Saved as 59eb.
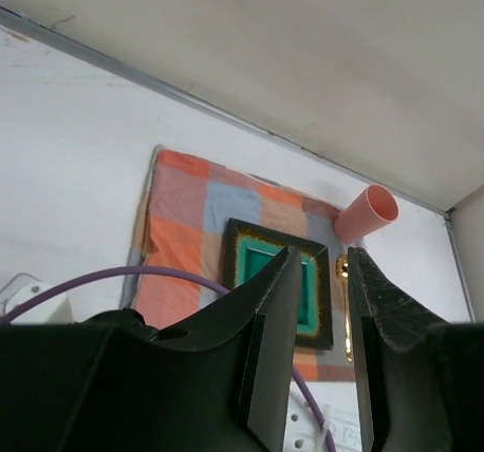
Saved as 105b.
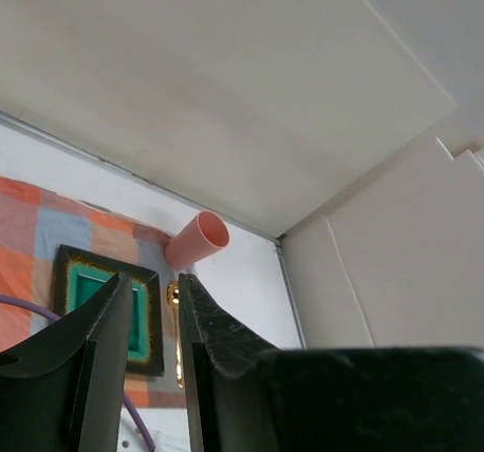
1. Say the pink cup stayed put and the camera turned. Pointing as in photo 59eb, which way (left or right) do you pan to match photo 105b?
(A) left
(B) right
B
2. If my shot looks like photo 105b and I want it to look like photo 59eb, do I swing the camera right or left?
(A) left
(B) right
A
